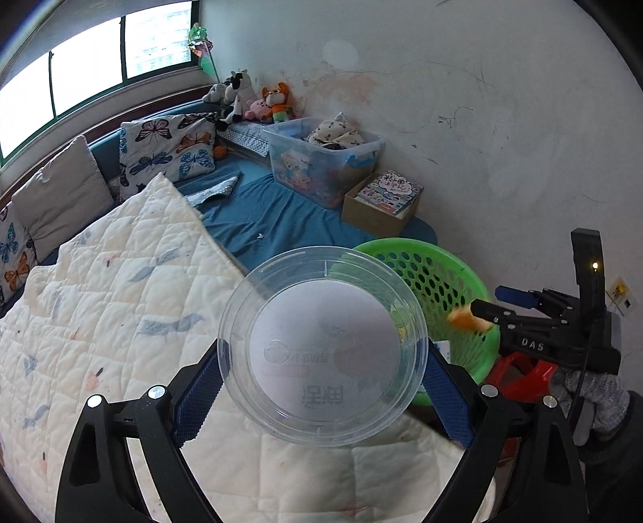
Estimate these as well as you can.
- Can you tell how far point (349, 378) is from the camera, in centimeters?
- Point (349, 378) has a depth from the camera of 10.1 cm.
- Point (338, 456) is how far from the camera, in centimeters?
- From the lens, point (338, 456) is about 16.4 cm away.
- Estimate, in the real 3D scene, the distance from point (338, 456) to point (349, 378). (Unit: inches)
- distance from point (338, 456) to point (349, 378) is roughly 4.8 in
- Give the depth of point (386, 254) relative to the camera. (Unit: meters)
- The camera is separated from point (386, 254) by 0.404 m.
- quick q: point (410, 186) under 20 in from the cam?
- no
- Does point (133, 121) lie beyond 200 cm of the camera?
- no
